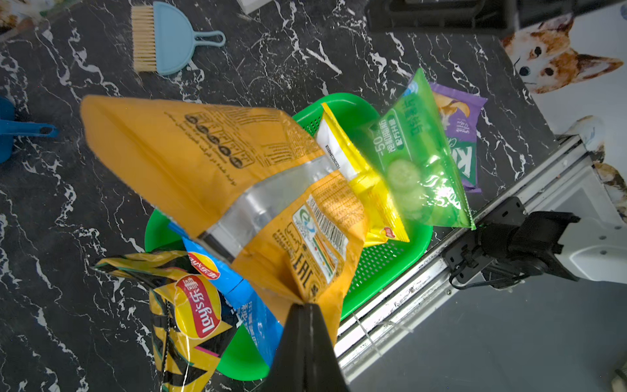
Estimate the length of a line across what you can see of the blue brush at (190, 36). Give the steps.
Real span ≈ 15.5 cm
Edge pixels: (133, 39), (224, 35)
Span in pixels = √((224 - 133)² + (39 - 35)²) = 91 px
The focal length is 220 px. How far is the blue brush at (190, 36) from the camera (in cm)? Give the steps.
Depth = focal length × real span / span in pixels = 220 × 15.5 / 91 = 37.5 cm
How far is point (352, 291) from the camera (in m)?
0.32
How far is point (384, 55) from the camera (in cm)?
43.7
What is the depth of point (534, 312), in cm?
44.9
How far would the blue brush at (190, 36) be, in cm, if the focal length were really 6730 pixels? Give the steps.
Depth = focal length × real span / span in pixels = 6730 × 15.5 / 91 = 1146.3 cm
